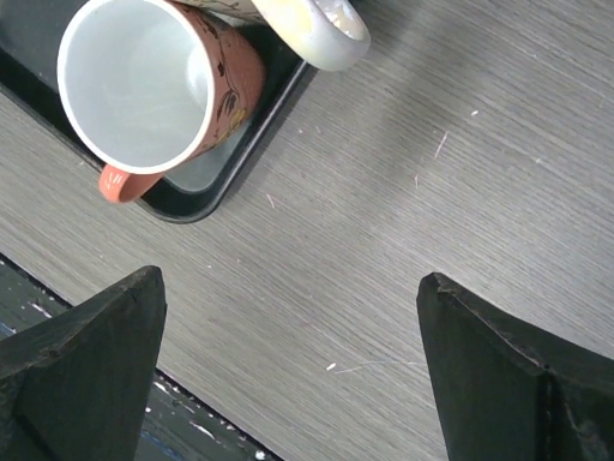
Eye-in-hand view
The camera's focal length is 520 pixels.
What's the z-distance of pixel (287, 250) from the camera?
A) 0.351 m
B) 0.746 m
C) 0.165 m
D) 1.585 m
A
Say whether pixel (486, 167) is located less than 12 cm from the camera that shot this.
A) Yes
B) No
B
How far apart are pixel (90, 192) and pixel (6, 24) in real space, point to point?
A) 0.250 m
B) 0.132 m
B
